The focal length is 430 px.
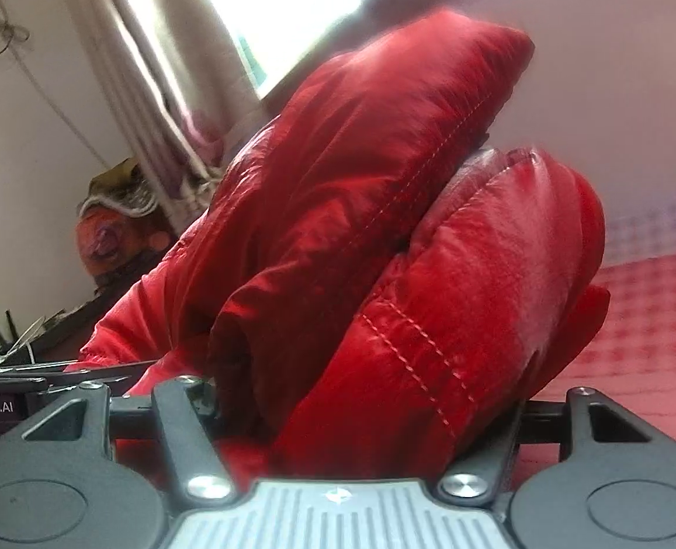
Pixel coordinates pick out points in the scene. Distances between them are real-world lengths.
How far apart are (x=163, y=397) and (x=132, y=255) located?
3.571 feet

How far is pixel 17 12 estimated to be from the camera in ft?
3.78

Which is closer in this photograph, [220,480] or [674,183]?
[220,480]

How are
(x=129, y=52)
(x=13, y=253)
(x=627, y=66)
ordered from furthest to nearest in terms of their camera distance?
(x=13, y=253) > (x=129, y=52) > (x=627, y=66)

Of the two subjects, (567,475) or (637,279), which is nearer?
(567,475)

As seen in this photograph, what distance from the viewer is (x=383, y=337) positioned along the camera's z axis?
0.245 feet

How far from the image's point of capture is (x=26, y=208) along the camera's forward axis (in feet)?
4.03

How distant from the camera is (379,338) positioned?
7.5 cm

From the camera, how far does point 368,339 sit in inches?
2.96

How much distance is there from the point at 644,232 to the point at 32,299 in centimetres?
161.6

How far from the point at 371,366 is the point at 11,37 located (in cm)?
190.1

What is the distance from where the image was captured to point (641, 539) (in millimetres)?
41

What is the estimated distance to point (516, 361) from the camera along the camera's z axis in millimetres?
74

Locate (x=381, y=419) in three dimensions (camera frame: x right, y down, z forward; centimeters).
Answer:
(0.7, 2.5, 7.3)

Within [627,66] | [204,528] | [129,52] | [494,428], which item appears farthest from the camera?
[129,52]

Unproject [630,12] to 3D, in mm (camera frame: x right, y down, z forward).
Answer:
(275, -242, 288)

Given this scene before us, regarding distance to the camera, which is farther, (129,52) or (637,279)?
(129,52)

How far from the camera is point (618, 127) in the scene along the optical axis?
0.36 meters

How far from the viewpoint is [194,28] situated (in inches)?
28.64

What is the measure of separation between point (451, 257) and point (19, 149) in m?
1.67

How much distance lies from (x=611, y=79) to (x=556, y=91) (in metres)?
0.07

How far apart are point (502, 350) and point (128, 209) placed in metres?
1.13

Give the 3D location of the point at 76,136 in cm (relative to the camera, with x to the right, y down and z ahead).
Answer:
(-92.6, -48.2, 129.9)
